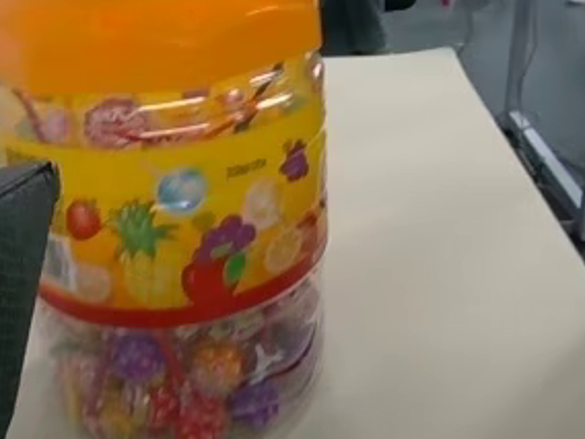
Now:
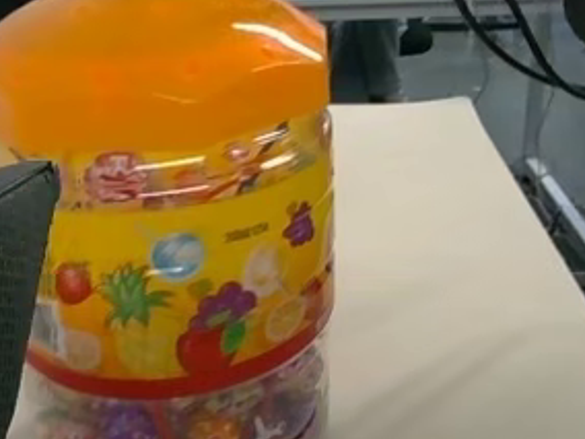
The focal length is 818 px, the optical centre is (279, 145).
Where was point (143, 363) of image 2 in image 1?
[150, 294]
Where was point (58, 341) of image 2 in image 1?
[69, 275]
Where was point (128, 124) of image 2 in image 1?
[132, 67]
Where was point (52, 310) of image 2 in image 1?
[63, 246]
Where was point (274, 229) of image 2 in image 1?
[272, 165]
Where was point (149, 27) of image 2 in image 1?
out of view
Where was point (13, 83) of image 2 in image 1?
[20, 30]
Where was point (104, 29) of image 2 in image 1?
out of view
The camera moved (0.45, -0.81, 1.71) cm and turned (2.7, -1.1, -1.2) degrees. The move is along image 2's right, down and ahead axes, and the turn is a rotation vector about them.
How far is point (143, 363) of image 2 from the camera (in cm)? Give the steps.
In image 1: (150, 294)
Lens distortion: small
With the camera's turn undone = (150, 294) rotated by (-2.7, 1.1, 1.2) degrees = (161, 331)
Disparity in y = 331 - 363 = -32 px
Pixels from centre = 331 - 145 = 186 px
Depth = (focal length * move down - pixels from centre * move ahead) / disparity = (818 * (-0.81) - 186 * 1.71) / (-32) = (-662.58 - 318.06) / (-32) = -980.64 / (-32) = 30.6 cm
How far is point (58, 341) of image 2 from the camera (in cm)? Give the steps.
In image 1: (69, 275)
Lens distortion: small
With the camera's turn undone = (69, 275) rotated by (-2.7, 1.1, 1.2) degrees = (81, 310)
Disparity in y = 310 - 341 = -31 px
Pixels from centre = 310 - 145 = 165 px
Depth = (focal length * move down - pixels from centre * move ahead) / disparity = (818 * (-0.81) - 165 * 1.71) / (-31) = (-662.58 - 282.15) / (-31) = -944.73 / (-31) = 30.5 cm
